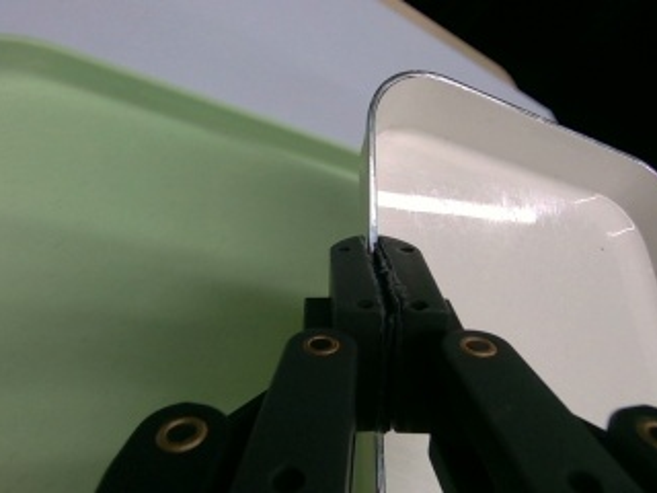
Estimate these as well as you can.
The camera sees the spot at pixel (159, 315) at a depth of 0.144m.
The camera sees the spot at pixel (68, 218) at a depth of 0.143m.
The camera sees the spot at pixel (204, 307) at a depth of 0.154m.
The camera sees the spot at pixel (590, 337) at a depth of 0.165m.
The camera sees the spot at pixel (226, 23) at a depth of 0.248m.
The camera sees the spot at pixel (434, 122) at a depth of 0.156m.
